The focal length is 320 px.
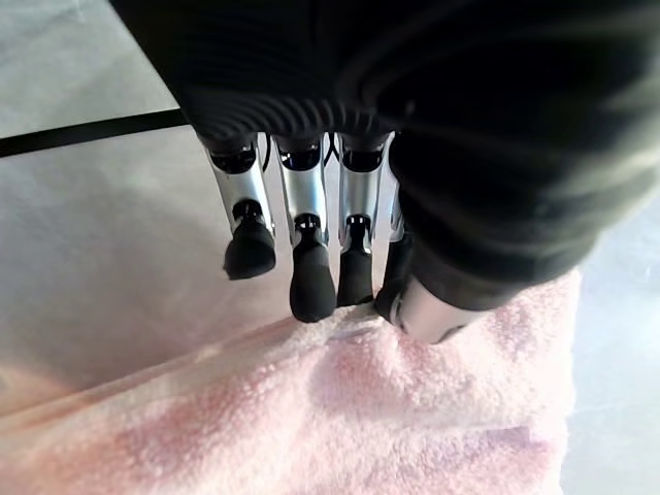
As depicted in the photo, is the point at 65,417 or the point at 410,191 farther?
the point at 65,417

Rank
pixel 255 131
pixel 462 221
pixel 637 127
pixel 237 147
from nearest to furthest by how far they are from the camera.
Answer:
pixel 637 127 → pixel 462 221 → pixel 255 131 → pixel 237 147

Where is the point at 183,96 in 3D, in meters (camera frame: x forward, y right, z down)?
(0.070, -0.033, -0.037)

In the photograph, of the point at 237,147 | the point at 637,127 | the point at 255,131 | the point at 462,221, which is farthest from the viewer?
the point at 237,147

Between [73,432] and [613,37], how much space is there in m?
0.195

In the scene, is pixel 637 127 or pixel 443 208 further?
pixel 443 208

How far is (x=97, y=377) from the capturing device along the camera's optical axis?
168mm

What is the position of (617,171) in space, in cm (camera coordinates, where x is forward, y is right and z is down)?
(4.6, 4.0, -1.3)

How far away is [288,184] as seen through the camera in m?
0.145

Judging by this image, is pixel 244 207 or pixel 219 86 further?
pixel 244 207

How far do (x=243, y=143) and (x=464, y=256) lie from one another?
0.082 metres

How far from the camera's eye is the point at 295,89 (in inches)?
2.48

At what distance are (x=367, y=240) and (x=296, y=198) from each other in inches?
1.50

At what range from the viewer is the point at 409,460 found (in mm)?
135

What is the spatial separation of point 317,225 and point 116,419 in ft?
0.395

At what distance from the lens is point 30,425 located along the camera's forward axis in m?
0.134

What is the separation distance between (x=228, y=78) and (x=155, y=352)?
0.159 meters

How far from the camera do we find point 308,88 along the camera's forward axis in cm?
6.2

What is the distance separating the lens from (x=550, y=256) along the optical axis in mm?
62

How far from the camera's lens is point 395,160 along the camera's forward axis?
0.226 feet

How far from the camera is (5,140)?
150mm

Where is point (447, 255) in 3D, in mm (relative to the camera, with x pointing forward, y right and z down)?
(70, 24, -2)

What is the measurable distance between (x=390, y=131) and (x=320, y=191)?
71 mm
